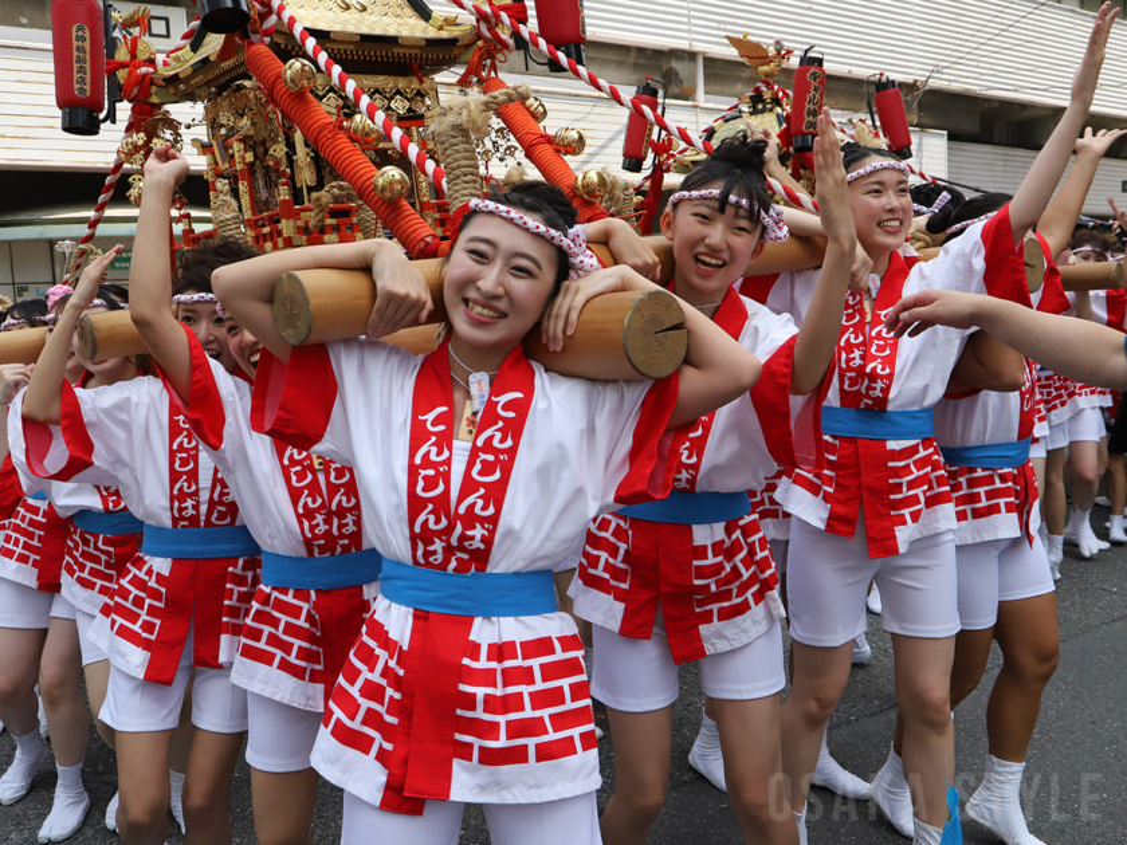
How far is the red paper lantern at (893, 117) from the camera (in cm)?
412.1
